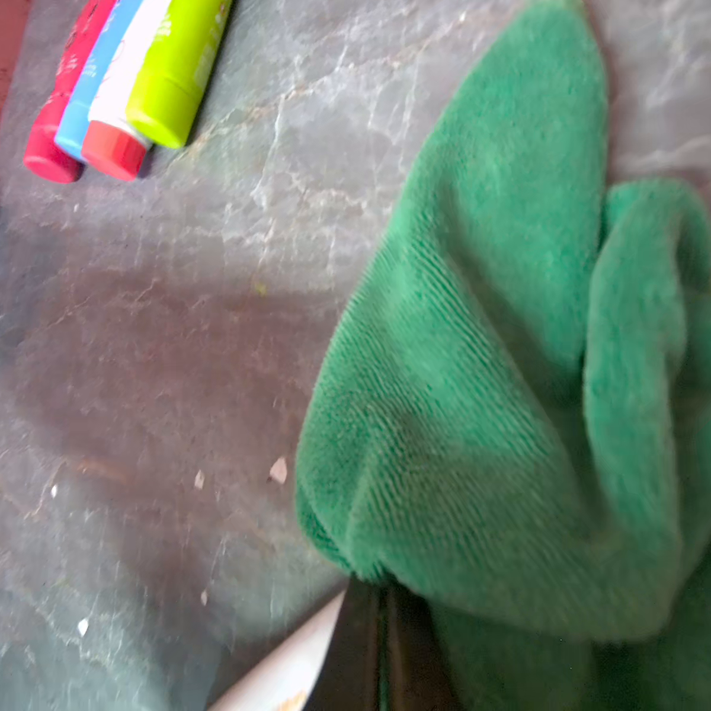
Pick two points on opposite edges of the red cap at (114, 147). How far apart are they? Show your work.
Actual span ≈ 2.5 cm
Opposite edges: (104, 172), (121, 130)
Span in pixels = √((121 − 104)² + (172 − 130)²) = 45 px
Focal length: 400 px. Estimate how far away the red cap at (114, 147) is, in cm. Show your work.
Depth = focal length × actual span ÷ span in pixels = 400 × 2.5 ÷ 45 = 22.2 cm
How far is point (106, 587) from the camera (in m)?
0.202
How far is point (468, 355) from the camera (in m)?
0.090
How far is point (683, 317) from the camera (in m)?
0.082
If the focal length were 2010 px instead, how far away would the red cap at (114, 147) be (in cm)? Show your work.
Depth = focal length × actual span ÷ span in pixels = 2010 × 2.5 ÷ 45 = 111.7 cm
